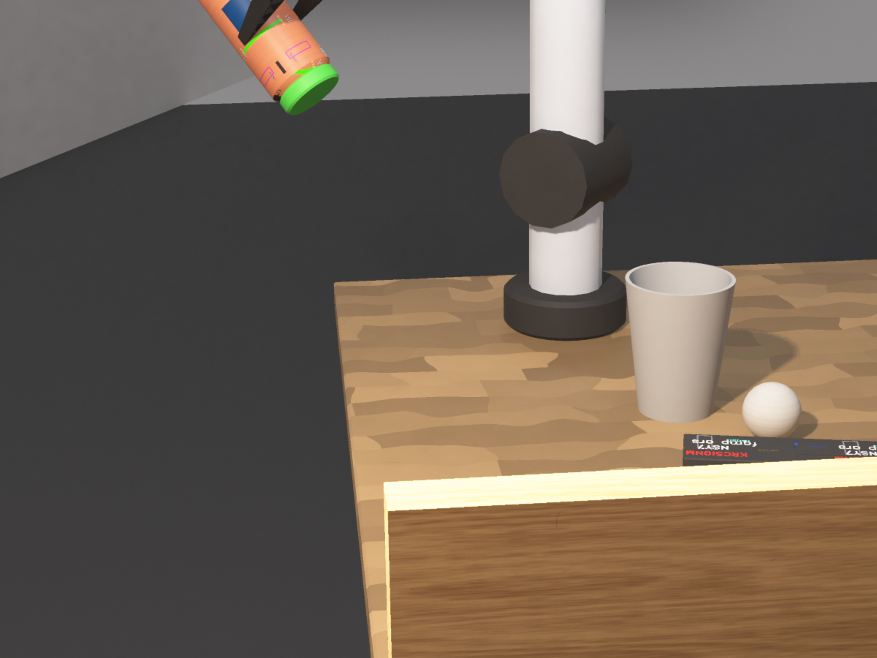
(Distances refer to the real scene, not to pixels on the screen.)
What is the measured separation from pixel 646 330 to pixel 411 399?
0.20 meters

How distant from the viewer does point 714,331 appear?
4.085 feet

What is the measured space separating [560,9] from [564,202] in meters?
0.16

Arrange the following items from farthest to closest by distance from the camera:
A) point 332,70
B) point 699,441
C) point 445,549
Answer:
point 332,70, point 699,441, point 445,549

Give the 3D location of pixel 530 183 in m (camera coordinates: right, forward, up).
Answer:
(0.077, 1.415, 0.122)

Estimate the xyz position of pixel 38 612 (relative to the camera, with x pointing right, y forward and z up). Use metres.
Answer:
(-0.558, 2.352, -0.395)

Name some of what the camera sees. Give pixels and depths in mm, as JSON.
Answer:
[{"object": "jar", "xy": [278, 54], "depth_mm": 1531}, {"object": "cup", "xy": [678, 337], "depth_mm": 1240}]

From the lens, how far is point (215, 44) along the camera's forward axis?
5655 mm

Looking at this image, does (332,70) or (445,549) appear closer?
(445,549)

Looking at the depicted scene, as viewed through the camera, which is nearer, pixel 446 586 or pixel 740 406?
pixel 446 586

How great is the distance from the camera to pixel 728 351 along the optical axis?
141.4cm

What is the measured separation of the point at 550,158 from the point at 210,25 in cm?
438.4

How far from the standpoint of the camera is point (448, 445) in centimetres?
123.8

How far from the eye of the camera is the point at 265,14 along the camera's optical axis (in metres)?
1.49

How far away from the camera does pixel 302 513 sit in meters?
2.63

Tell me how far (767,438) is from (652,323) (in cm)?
13.8

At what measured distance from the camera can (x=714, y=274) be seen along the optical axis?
4.220ft

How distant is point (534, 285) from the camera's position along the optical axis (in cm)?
146.4
